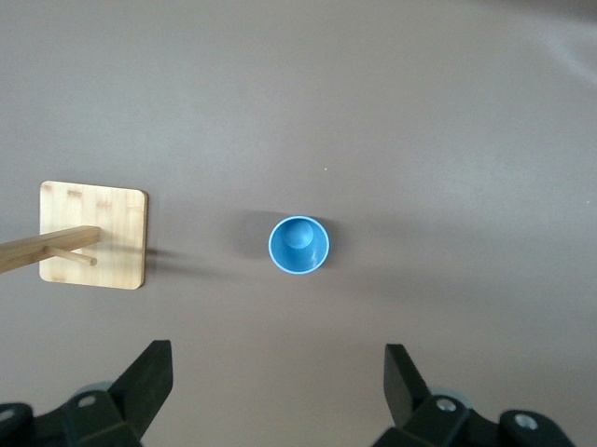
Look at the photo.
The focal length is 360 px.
measured depth of the spot at <540, 287> (centimeters):
60.2
the spot at <540, 287> to the spot at <313, 50> straight line (centimeters):
53.4
distance from camera to the spot at <313, 50> (centimeters):
54.3
